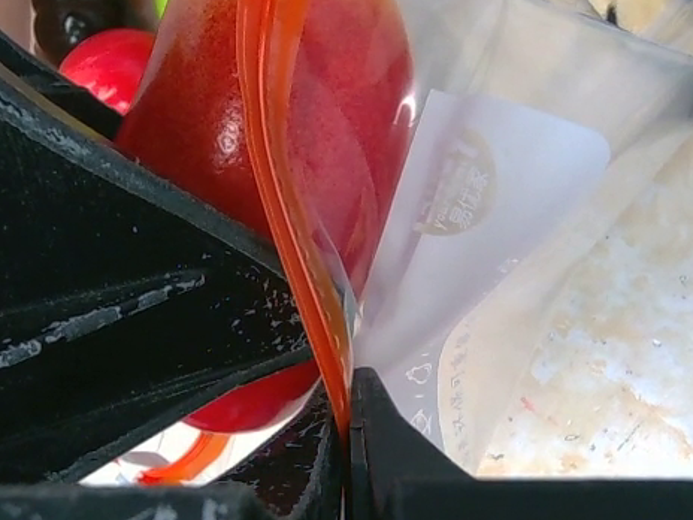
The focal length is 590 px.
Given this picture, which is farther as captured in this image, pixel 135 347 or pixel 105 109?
pixel 105 109

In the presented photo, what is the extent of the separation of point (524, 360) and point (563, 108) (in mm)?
150

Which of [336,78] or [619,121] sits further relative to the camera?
[619,121]

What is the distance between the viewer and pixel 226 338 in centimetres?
10.8

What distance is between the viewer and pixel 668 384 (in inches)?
12.33

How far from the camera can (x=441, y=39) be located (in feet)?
1.177

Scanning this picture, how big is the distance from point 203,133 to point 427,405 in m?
0.251

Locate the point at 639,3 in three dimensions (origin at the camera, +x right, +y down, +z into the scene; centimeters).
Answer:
(14.5, -12.6, 28.9)

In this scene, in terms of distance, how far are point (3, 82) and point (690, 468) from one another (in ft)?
1.164

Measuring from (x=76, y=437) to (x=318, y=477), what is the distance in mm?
39

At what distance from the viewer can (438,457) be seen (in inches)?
3.42

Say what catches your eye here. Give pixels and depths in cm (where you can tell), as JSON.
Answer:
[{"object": "zipper strip", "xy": [281, 162]}, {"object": "bag", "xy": [532, 218], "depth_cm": 34.2}]

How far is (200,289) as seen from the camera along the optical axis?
102mm

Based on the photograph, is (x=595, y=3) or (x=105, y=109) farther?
(x=595, y=3)

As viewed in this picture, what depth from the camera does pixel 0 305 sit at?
8.0 cm

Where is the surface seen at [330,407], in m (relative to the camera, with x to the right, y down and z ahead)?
(-0.003, 0.028, 0.112)

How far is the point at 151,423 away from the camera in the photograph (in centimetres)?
9.7

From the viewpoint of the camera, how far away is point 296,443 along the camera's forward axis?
9.3 cm
